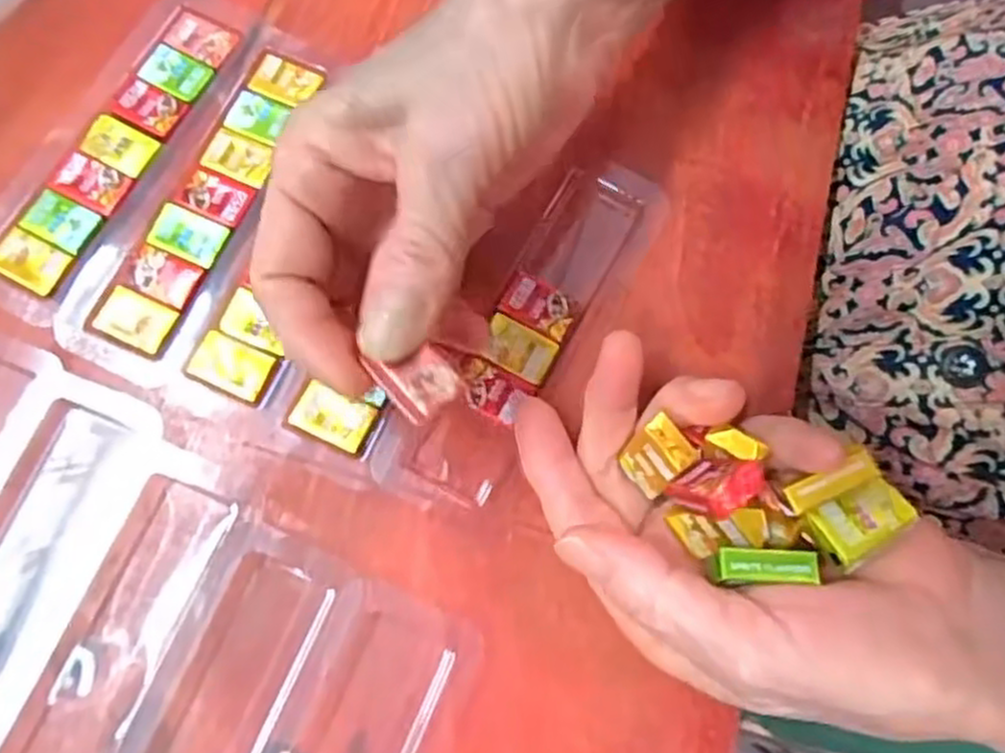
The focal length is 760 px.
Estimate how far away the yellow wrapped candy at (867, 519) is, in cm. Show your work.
Endpoints: (818, 549), (898, 491)
Physical size ~ 2.6 cm
Apparent size = sqrt((898 - 818)**2 + (549 - 491)**2) = 99 px
Depth = focal length * physical size / apparent size = 760 * 2.6 / 99 = 20.0 cm
